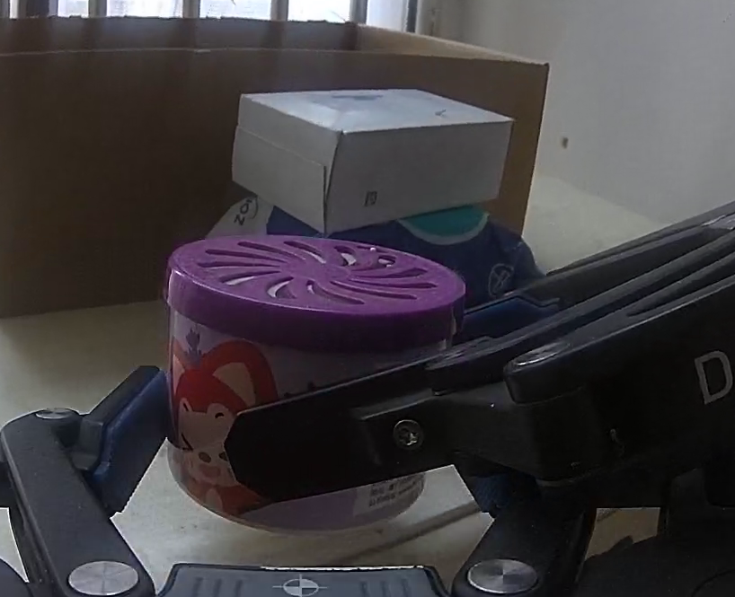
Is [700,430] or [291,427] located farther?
[291,427]

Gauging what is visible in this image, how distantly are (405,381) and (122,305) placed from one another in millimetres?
173

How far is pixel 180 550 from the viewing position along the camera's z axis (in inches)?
5.99

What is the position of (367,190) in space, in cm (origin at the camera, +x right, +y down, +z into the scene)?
(0.0, -3.4, 21.0)

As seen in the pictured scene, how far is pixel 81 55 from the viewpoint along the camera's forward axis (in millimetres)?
196

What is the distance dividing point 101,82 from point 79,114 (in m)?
0.013

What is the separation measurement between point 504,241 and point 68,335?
0.538ft

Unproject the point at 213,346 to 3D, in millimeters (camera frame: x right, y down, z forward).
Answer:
(-27, 9, 119)

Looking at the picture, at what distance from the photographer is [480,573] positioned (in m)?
0.067

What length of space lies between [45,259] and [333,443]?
0.157 meters

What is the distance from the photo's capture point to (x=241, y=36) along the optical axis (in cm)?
41.3

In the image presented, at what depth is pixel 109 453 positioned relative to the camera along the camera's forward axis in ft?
0.340

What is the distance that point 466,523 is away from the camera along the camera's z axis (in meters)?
0.176

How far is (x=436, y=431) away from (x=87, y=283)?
17.5cm

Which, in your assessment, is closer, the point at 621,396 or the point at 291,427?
the point at 621,396

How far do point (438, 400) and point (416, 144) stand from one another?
13.7 centimetres

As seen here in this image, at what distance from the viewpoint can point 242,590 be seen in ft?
0.203

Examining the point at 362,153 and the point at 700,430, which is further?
the point at 362,153

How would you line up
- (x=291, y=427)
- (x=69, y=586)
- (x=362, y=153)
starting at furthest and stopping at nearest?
1. (x=362, y=153)
2. (x=291, y=427)
3. (x=69, y=586)

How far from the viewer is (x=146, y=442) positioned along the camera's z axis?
0.121 metres

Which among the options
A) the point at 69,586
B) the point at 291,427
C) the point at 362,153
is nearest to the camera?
the point at 69,586

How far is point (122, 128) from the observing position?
21.2 cm

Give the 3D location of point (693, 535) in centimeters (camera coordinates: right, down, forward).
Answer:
(3.9, 2.9, 7.0)
